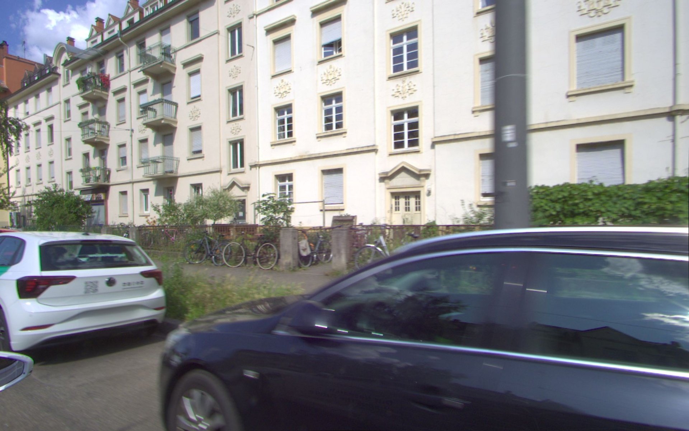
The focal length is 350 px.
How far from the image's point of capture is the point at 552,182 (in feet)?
36.8

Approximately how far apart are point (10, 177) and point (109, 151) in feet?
70.9

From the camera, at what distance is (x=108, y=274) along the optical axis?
4.24 metres

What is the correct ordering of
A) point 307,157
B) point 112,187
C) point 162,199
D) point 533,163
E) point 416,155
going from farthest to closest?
point 112,187 > point 162,199 > point 307,157 > point 416,155 > point 533,163

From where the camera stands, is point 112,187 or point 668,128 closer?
point 668,128

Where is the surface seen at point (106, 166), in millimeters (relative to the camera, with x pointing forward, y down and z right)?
(27659, -4230, -18710)

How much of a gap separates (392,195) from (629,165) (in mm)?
7630

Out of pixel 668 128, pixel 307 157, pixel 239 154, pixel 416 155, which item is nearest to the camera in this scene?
pixel 668 128

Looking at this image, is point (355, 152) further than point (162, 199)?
No

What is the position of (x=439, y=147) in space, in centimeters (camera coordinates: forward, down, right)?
(1315, -269, 352)

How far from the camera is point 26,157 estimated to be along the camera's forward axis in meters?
36.0

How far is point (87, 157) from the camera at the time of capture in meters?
28.9

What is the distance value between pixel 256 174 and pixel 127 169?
12.9 m

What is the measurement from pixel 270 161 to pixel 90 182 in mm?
17443

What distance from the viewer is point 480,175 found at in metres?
12.5

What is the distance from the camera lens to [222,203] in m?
13.9

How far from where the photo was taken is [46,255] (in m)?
3.96

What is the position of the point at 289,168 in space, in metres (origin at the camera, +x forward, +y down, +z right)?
(17.06, -2.48, -2.67)

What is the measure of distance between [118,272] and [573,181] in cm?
1201

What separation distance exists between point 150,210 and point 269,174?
11.3m

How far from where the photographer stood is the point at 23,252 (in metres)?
3.99

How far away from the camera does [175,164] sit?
21944 mm

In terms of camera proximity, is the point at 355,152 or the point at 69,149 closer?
the point at 355,152
